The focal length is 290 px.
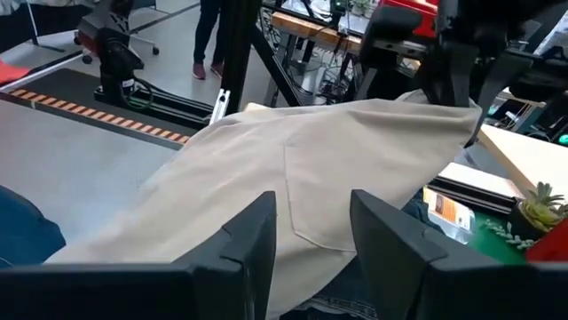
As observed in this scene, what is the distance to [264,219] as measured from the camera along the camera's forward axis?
0.080 m

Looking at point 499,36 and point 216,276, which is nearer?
point 216,276

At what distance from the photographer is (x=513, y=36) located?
0.741 feet

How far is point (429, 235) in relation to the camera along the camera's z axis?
0.071 metres

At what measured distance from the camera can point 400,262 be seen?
0.226 feet

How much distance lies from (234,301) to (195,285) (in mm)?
22

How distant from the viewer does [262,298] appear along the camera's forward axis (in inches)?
3.26

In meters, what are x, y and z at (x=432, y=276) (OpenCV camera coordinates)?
(0.030, 0.023, 0.057)

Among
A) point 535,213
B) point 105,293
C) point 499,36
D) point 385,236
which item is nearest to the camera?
point 105,293

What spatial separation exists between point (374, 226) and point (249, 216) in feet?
0.118

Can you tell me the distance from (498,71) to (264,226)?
24.6 centimetres

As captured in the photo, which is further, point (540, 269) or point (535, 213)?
point (535, 213)

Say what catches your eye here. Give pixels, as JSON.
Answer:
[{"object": "trousers", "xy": [310, 160]}]

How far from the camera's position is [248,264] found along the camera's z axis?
6.3cm

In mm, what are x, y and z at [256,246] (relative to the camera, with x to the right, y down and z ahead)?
(-7, 21, 70)

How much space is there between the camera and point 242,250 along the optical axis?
63mm

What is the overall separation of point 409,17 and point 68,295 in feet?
0.828

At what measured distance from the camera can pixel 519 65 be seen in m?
0.223
